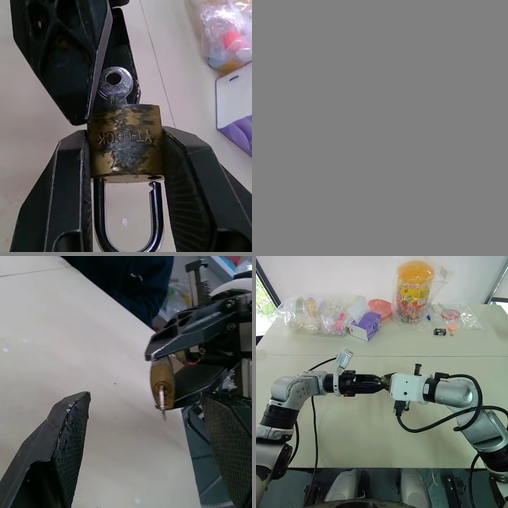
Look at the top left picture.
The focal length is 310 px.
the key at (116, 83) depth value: 10.5 centimeters
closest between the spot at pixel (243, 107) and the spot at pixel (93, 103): The spot at pixel (93, 103)
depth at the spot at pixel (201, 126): 37.7 centimeters
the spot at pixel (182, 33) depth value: 45.1 centimeters
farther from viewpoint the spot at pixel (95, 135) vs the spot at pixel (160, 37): The spot at pixel (160, 37)
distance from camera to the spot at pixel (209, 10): 43.8 centimeters
